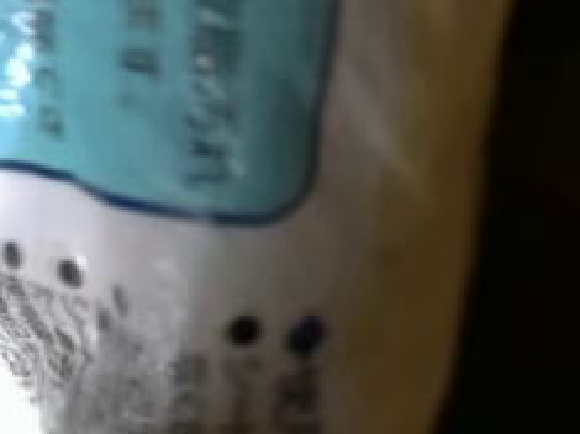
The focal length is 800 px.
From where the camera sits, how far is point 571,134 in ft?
0.264

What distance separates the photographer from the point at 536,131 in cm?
8.2

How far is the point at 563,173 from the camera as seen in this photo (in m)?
0.081

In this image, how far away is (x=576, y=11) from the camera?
0.260 feet

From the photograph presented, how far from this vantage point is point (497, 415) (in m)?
0.087

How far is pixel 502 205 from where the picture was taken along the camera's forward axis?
0.085 m
